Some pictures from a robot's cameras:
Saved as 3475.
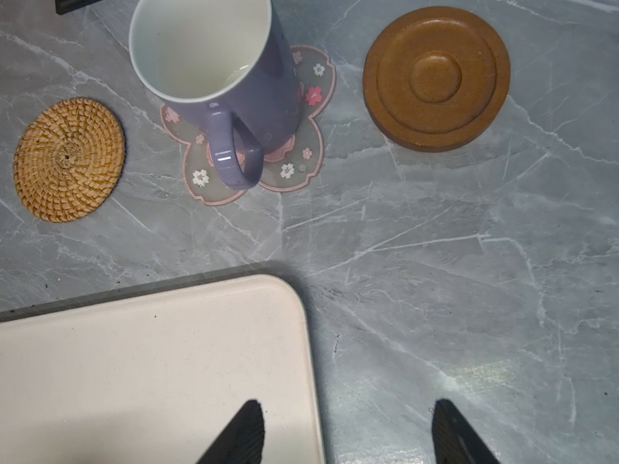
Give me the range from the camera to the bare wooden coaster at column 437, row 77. 0.232 meters
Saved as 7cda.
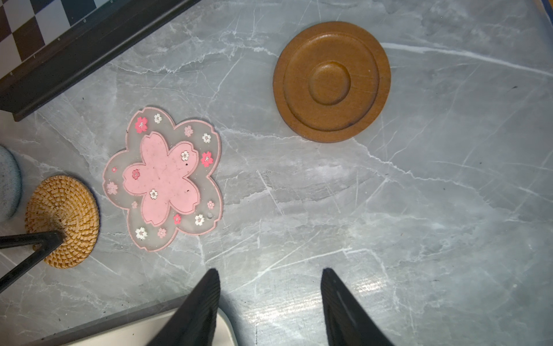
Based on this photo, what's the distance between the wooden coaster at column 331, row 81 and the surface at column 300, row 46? 0.045 meters
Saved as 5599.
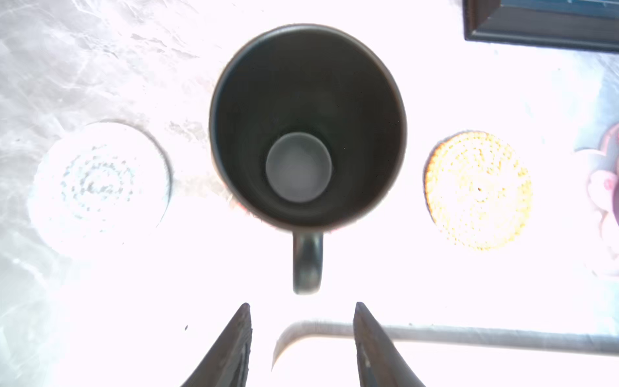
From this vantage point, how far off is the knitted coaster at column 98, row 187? 0.176 meters
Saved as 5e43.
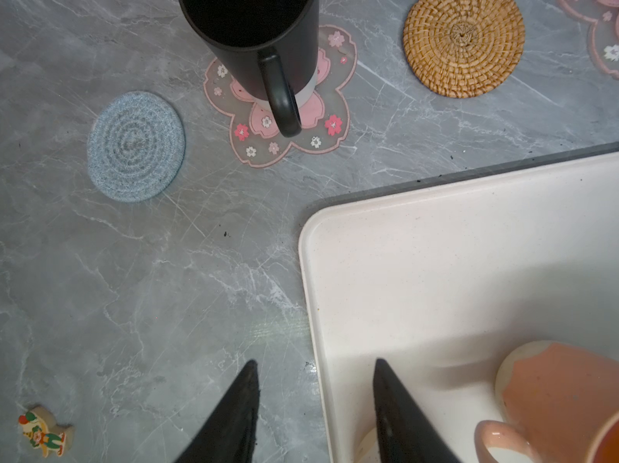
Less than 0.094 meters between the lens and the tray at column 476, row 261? No
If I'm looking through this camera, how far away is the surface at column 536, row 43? 0.231 meters
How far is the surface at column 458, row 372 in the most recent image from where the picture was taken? 0.228 meters
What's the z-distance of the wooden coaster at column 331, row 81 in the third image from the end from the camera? 0.193 meters
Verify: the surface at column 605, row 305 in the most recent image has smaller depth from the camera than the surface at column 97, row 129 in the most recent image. Yes
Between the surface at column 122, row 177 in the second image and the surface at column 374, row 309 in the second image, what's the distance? 0.304 meters
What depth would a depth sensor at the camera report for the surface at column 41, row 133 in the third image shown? 0.180 meters
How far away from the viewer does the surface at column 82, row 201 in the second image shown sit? 0.237 meters
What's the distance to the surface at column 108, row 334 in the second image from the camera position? 0.225 meters
